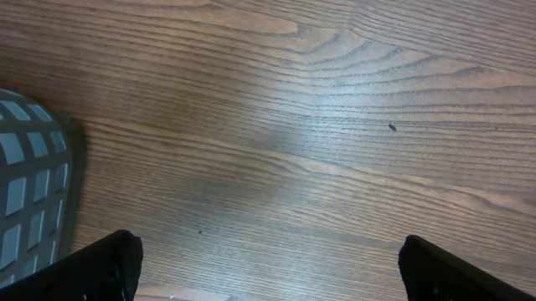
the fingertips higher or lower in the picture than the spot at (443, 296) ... higher
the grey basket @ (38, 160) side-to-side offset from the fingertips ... 0.155 m to the left
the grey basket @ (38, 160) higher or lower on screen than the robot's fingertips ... higher
